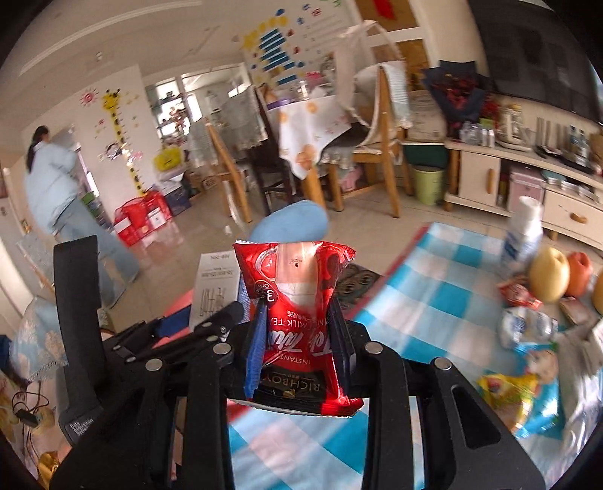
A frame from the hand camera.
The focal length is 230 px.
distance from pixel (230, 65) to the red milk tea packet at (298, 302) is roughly 488.8 centimetres
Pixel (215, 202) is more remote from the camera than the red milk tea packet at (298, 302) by 252.7 centimetres.
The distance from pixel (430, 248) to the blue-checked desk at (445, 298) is 12.2 centimetres.
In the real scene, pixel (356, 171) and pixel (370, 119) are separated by 68.2 centimetres, point to point.
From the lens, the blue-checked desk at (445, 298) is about 27.7 centimetres away.
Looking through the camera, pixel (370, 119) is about 107.2 centimetres away.
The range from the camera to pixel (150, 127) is 241.5 centimetres.
